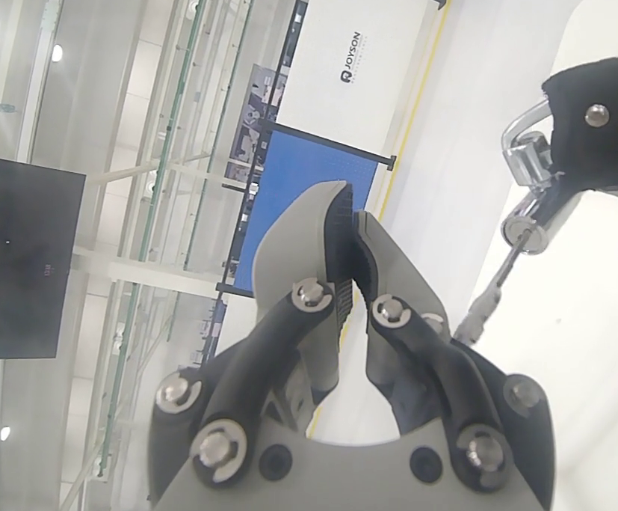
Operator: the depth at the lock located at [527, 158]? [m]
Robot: Roughly 0.13 metres.
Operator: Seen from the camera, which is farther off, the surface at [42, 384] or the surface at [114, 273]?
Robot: The surface at [42, 384].
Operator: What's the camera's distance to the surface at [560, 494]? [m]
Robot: Roughly 0.34 metres.
